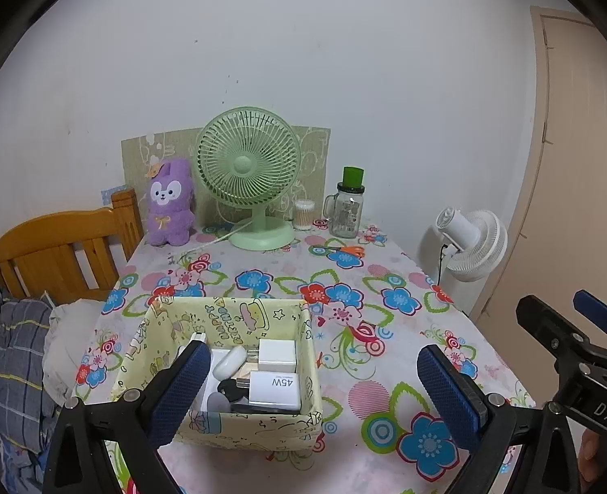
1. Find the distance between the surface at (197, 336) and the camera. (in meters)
0.285m
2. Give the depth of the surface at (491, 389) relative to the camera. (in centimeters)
25.8cm
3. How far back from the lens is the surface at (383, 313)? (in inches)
16.5in
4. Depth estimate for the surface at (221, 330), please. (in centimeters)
29.7cm
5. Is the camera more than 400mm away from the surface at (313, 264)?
Yes
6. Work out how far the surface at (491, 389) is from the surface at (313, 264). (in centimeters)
43.4cm
